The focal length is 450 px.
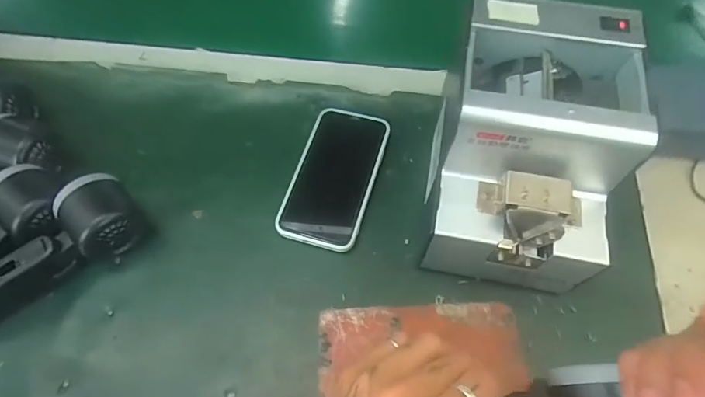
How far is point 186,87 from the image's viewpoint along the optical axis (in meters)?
0.475

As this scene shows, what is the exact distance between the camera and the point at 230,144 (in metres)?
0.459

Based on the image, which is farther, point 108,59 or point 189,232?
point 108,59

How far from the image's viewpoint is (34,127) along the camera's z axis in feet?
1.430

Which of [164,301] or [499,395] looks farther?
[164,301]

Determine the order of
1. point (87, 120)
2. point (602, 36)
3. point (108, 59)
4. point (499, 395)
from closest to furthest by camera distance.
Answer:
point (499, 395)
point (602, 36)
point (87, 120)
point (108, 59)

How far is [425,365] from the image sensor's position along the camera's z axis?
0.259 metres

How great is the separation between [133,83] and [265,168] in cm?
18.4

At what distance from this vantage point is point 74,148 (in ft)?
1.456

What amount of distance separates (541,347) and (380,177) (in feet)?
0.661

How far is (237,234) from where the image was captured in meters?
0.398

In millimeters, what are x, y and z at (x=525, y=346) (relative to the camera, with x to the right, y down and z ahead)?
(139, 119, 364)

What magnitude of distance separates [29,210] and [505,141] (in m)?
0.379

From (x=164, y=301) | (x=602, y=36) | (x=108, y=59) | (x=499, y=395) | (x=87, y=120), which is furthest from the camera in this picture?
(x=108, y=59)

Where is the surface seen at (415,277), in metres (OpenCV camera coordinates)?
(0.054, 0.069, 0.389)

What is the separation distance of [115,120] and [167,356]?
25.3 cm

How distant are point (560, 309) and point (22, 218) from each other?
1.470 ft

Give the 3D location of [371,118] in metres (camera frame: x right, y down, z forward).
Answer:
(0.019, -0.081, 0.455)

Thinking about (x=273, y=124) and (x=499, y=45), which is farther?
(x=273, y=124)

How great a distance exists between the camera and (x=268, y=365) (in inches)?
14.01

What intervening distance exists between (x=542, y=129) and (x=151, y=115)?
376mm

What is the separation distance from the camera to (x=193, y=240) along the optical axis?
1.302 ft

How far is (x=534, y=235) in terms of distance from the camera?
1.048ft
